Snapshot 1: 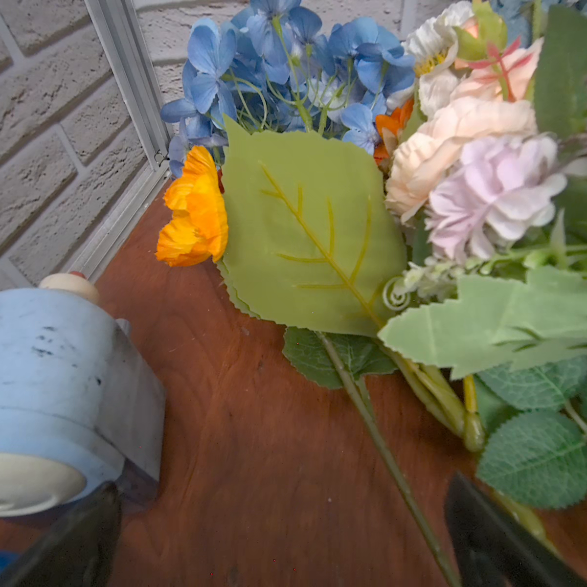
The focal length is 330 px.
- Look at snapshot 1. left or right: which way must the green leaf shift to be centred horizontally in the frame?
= left
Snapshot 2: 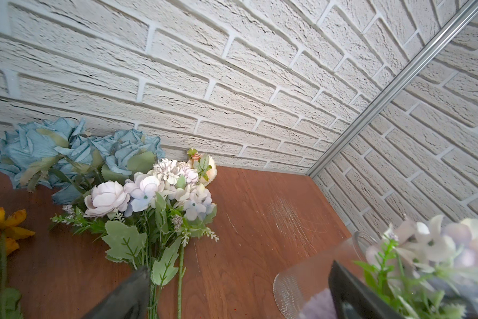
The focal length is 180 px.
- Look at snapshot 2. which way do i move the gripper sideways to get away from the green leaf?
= right
